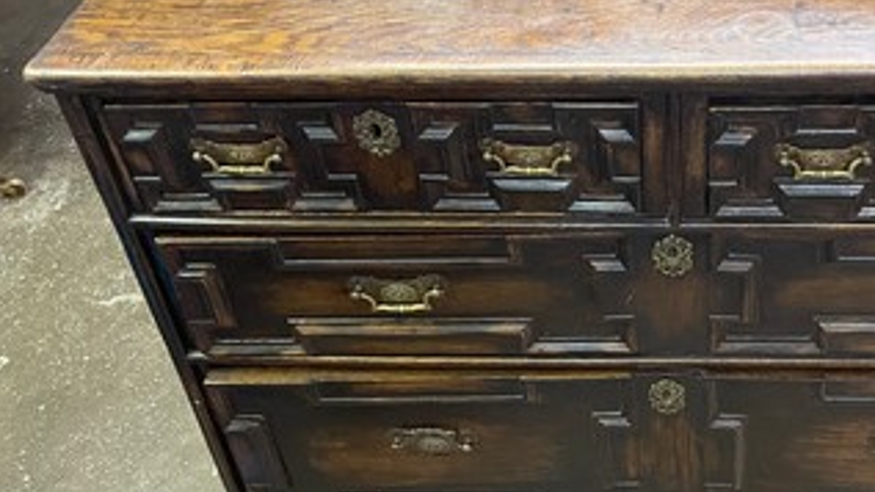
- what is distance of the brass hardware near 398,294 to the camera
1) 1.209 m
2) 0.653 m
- 1
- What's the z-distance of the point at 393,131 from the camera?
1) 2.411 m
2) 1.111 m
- 2
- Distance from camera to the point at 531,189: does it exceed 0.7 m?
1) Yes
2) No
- 1
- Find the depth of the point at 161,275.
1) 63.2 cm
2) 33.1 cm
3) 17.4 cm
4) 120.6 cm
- 4
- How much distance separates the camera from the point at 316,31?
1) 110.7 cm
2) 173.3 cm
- 1
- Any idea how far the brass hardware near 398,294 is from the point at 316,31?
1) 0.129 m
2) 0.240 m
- 2
